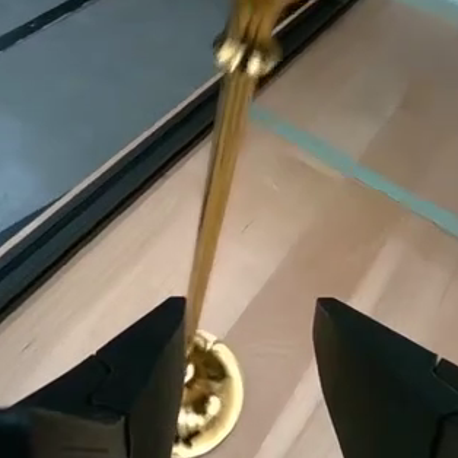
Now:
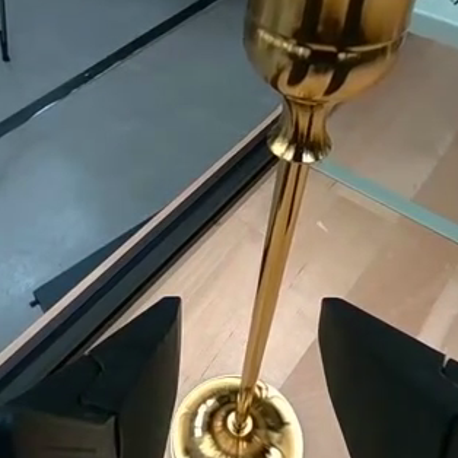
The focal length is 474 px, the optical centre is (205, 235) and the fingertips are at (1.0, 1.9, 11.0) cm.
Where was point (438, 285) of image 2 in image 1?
[377, 243]
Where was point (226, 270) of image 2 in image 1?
[173, 223]
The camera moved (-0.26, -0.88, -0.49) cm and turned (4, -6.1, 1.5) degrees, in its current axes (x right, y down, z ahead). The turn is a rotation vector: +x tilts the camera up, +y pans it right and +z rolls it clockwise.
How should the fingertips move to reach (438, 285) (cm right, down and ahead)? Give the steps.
Same point in image 1: (377, 243)
Lens distortion: small
Without the rotation = (377, 243) rotated by (-4, 6.1, -1.5) degrees = (438, 272)
Parallax in y = 272 - 285 = -13 px
Pixels from centre = 272 - 235 = 37 px
Depth = (focal length * move down - pixels from centre * move ahead) / parallax = (474 * (-0.88) - 37 * (-0.49)) / (-13) = (-417.12 - (-18.13)) / (-13) = -398.99 / (-13) = 30.7 cm
Right of the camera = (x - centre x) * depth / focal length = (438 - 205) * 30.7 / 474 = 15.1 cm
Down from the camera = (y - centre y) * depth / focal length = (285 - 235) * 30.7 / 474 = 3.2 cm
From the fingertips = (right, down, depth) - fingertips = (15.1, 3.2, 30.7) - (1.0, 1.9, 11.0) = (14.1, 1.3, 19.7) cm
Between the fingers? no
